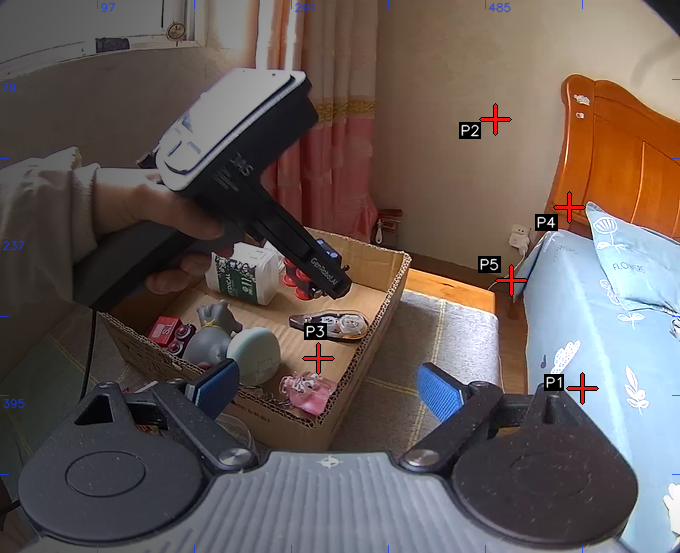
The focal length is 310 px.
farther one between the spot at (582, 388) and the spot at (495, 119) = spot at (495, 119)
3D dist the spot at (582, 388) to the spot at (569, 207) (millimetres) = 710
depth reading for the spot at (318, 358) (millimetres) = 309
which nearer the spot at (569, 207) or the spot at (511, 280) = spot at (569, 207)
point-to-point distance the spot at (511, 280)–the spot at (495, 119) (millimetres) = 686
